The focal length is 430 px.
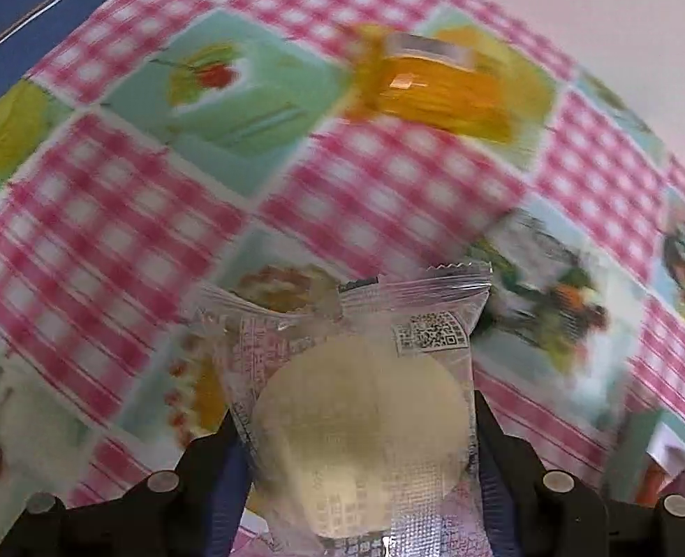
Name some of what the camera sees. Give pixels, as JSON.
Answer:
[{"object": "clear-wrapped round pale cake", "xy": [358, 439]}]

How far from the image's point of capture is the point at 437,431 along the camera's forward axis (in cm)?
8.9

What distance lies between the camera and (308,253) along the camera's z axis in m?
0.20

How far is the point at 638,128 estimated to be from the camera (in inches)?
11.61

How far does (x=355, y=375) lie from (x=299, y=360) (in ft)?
0.04

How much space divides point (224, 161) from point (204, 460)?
0.510ft

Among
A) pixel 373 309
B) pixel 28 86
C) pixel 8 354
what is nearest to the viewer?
pixel 373 309

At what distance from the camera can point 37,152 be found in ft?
0.58

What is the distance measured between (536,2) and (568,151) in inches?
6.35

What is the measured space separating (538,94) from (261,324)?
27.8cm

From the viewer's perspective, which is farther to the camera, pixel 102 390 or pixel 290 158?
pixel 290 158

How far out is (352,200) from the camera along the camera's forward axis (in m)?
0.21

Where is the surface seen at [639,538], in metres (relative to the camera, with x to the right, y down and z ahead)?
(0.057, 0.050, 0.056)

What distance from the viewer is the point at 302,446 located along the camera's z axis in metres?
0.09

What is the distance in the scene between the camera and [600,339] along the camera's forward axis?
225 millimetres

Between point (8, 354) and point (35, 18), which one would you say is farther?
point (35, 18)

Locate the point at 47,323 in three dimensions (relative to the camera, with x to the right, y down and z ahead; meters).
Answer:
(-0.131, 0.019, 0.157)

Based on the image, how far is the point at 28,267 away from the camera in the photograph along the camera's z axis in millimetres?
161
